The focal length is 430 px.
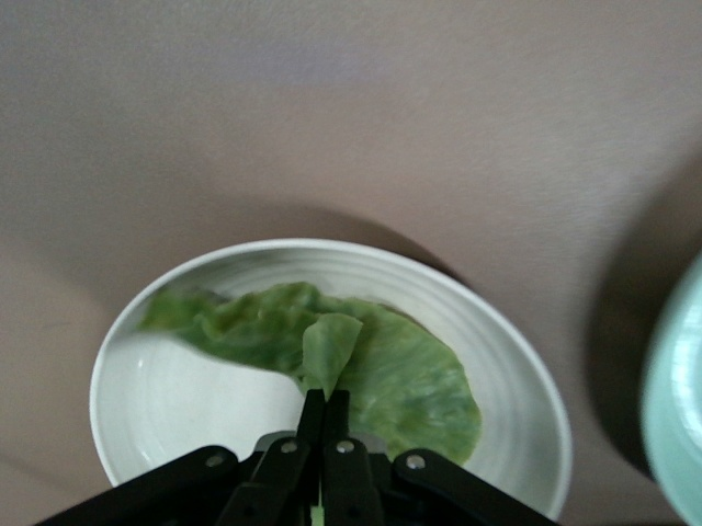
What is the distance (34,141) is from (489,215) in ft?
0.582

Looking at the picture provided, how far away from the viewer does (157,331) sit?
16.8cm

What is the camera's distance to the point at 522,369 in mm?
158

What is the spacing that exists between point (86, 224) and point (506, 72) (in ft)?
0.563

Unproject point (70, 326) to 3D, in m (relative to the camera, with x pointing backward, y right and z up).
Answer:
(-0.195, -0.132, -0.027)

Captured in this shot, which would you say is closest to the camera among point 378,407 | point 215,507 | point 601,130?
point 215,507

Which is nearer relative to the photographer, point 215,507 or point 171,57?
point 215,507

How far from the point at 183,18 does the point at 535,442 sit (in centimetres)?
20.5

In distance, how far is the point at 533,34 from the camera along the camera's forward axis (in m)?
0.133

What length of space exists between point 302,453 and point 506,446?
10.4cm

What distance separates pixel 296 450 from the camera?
116 mm

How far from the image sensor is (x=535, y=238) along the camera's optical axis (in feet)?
0.514

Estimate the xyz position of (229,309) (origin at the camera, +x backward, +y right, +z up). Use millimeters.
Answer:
(-165, -49, -16)

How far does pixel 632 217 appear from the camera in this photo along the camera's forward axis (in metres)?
0.150

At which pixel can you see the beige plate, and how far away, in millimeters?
(165, 393), 187 millimeters

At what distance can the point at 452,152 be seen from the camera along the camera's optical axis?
0.489 ft

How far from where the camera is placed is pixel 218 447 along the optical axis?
0.380 feet

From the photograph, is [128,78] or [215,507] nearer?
[215,507]
